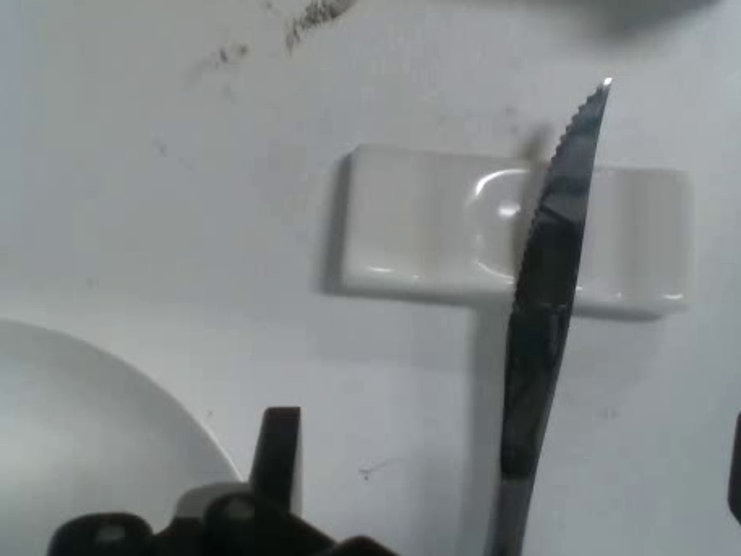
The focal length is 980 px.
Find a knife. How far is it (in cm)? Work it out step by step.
Position in the image: (547, 284)
Edges: (508, 328), (564, 339)
Apparent size = sqrt((564 - 508)**2 + (339 - 328)**2) = 57 px
Physical size ~ 1.7 cm
Depth = focal length * physical size / apparent size = 980 * 1.7 / 57 = 29.2 cm
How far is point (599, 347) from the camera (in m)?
0.303
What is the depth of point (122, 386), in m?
0.277
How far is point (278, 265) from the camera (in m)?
0.300
